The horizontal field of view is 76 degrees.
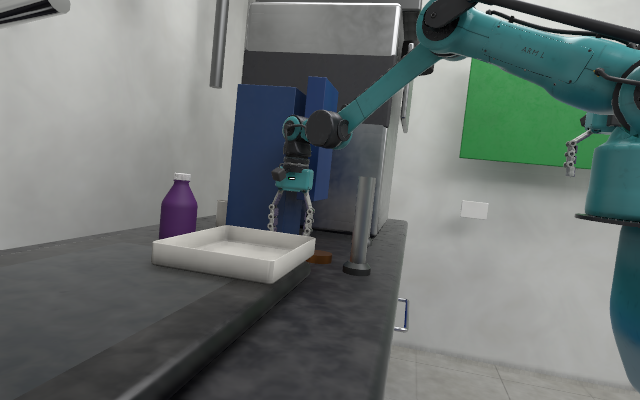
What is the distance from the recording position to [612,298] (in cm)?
58.1

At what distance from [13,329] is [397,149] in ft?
8.286

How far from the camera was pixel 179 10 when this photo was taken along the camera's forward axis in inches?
84.85

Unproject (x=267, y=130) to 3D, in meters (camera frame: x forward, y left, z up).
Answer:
(1.115, 0.144, 0.190)

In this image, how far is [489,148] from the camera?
237.1cm

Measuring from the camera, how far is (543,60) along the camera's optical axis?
2.010ft

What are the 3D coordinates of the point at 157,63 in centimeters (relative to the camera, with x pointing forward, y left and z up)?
(203.0, 80.9, 67.9)

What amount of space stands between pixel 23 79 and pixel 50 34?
0.202 meters

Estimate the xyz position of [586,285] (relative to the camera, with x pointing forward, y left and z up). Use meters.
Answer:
(2.521, -1.648, -0.529)

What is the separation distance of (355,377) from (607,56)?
536 millimetres

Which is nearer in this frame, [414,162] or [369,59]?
[369,59]

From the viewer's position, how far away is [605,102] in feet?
1.834

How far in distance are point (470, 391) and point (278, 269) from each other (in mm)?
2088

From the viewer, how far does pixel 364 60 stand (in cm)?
138.4

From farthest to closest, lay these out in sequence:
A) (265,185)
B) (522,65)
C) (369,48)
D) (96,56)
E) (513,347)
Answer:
(513,347)
(96,56)
(369,48)
(265,185)
(522,65)

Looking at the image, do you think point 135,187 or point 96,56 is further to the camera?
point 135,187

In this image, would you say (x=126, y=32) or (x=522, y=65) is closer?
(x=522, y=65)

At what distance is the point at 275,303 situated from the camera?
0.630 metres

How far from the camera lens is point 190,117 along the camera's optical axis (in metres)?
2.375

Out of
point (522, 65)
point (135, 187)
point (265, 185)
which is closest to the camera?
point (522, 65)

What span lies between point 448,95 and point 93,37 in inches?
79.61

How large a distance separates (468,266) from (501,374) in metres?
0.680

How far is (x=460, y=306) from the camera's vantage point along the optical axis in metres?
2.695
